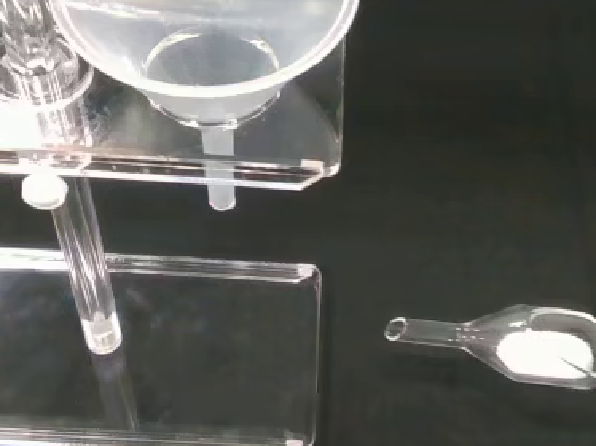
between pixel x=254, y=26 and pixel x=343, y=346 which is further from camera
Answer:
pixel x=343, y=346
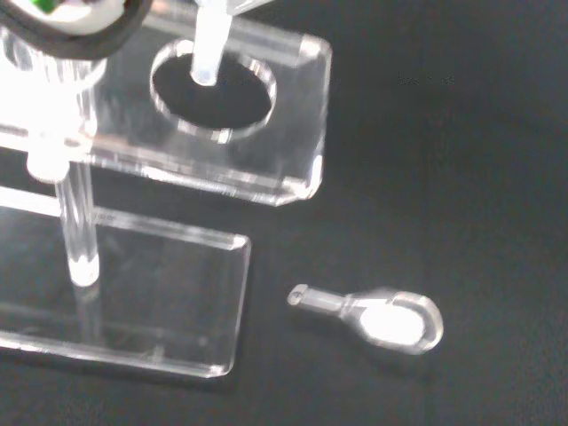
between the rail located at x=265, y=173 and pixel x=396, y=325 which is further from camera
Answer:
pixel x=396, y=325
